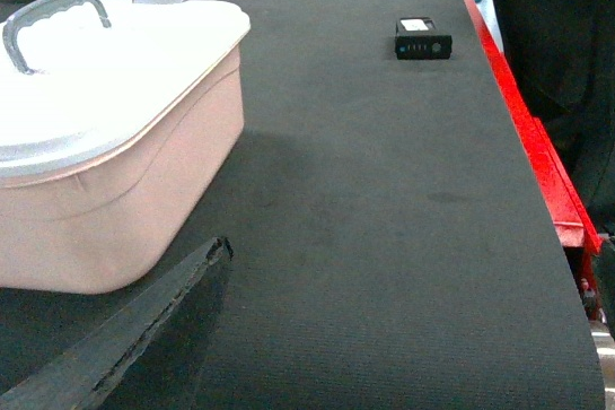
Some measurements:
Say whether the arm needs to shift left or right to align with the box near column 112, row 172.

Left, judging by the image.

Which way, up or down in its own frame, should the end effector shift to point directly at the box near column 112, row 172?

Move down.

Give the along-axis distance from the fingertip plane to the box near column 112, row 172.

About 16.5 cm, forward only.

